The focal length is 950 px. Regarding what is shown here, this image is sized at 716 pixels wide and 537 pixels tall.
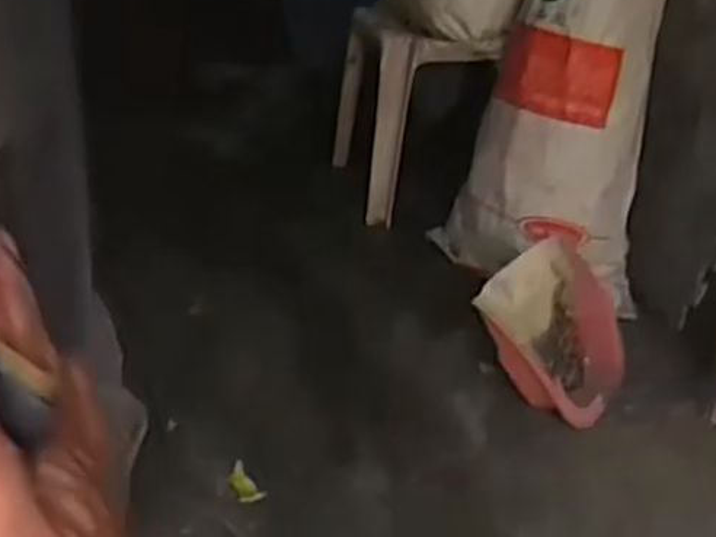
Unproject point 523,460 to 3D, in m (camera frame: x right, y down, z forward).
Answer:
(0.249, 0.290, 1.413)

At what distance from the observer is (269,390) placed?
1.521 metres

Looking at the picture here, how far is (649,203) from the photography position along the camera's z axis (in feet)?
6.161

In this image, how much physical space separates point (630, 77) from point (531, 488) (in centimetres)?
77.6

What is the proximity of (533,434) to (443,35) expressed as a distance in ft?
2.897

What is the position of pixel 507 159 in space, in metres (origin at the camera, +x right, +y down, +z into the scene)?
(0.276, -0.200, 1.768)

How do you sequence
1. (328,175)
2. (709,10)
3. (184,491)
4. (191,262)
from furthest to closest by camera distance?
1. (328,175)
2. (191,262)
3. (709,10)
4. (184,491)

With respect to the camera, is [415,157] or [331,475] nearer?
[331,475]

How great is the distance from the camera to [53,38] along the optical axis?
653mm

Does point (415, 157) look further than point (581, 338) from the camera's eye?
Yes

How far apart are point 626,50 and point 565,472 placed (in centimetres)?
76.0

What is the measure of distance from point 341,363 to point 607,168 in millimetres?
622

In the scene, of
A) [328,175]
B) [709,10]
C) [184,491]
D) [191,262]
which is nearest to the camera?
[184,491]

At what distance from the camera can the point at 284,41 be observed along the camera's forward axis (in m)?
2.680

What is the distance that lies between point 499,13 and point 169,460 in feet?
3.511

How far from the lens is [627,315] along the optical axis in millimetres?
1735

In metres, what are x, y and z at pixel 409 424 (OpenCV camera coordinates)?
(0.081, 0.244, 1.472)

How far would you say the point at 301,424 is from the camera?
1.458 meters

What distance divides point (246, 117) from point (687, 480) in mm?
1744

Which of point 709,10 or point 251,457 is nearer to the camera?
point 251,457

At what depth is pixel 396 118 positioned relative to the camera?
78.76 inches

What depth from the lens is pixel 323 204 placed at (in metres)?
2.352

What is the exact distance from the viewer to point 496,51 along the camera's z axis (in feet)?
6.233
